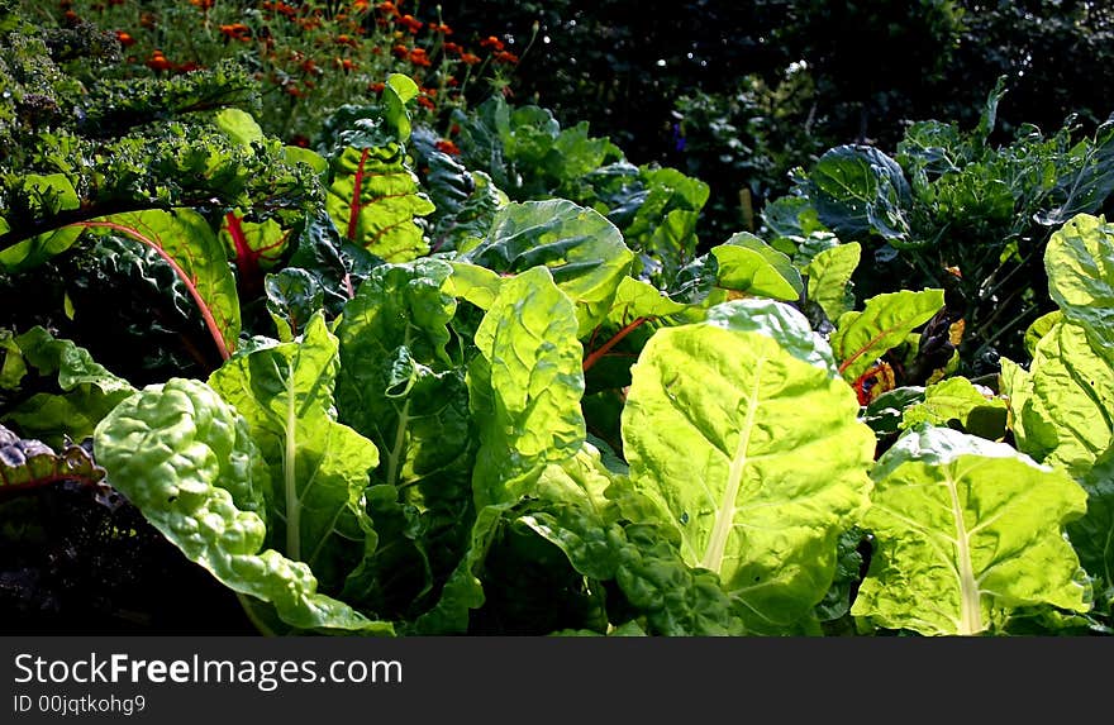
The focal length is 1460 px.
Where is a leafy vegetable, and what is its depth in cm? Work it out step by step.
Position in the image: (750, 452)
Opposite edges: (717, 310), (798, 616)
Size in the image = sqrt((798 - 717)^2 + (616 - 310)^2) = 317 px
Physical size: about 24.0 cm
Distance = focal length * physical size / size in the image = 1460 * 24.0 / 317 = 110.5 cm
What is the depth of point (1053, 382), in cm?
128.6
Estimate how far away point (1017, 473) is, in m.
1.056
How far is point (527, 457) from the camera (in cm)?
111.6
